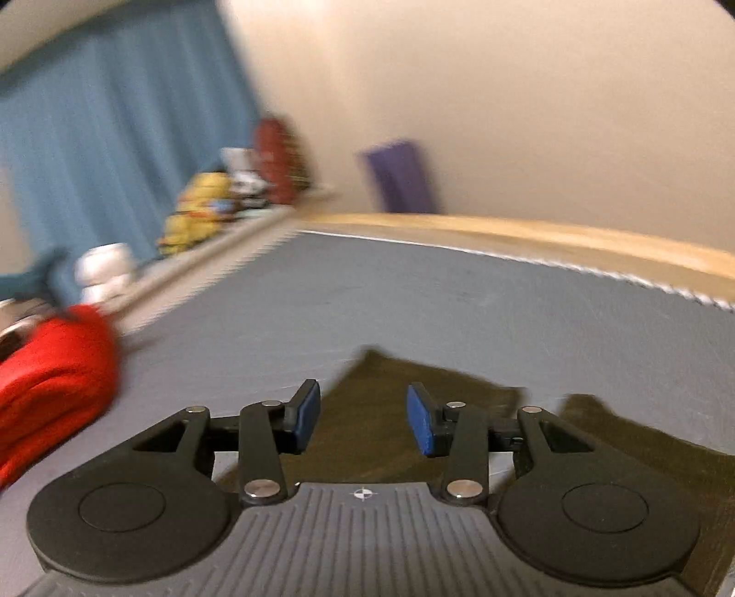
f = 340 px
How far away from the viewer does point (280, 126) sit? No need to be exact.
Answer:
~46 in
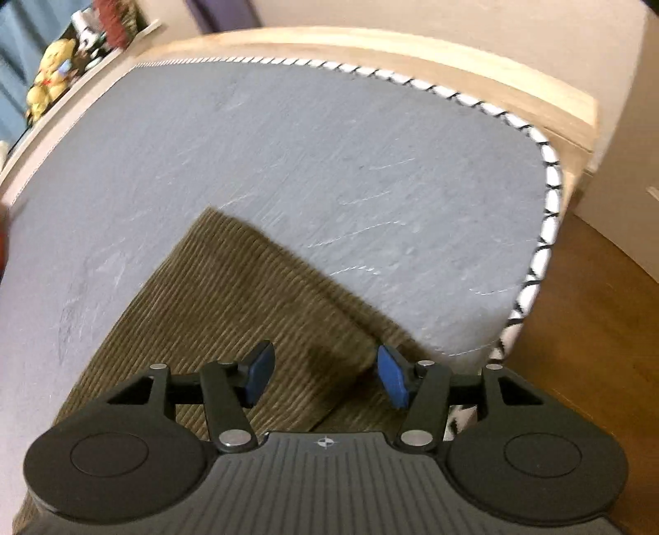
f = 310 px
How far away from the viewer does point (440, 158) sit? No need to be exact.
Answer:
~10 in
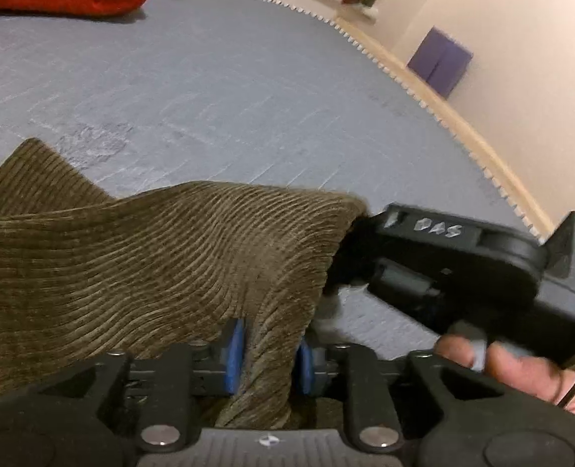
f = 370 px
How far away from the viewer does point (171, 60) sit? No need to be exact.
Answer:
~21 in
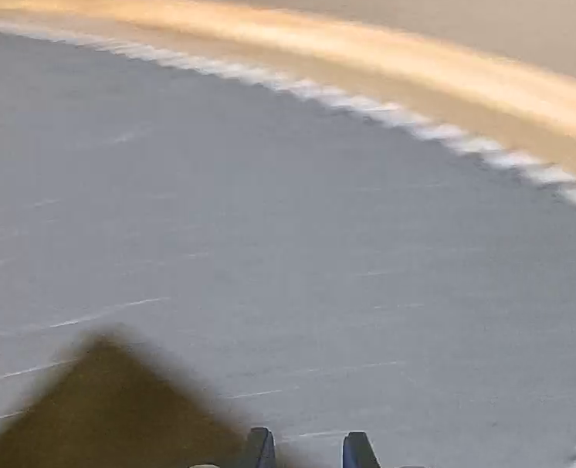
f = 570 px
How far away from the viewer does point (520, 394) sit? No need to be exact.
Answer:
~10 in
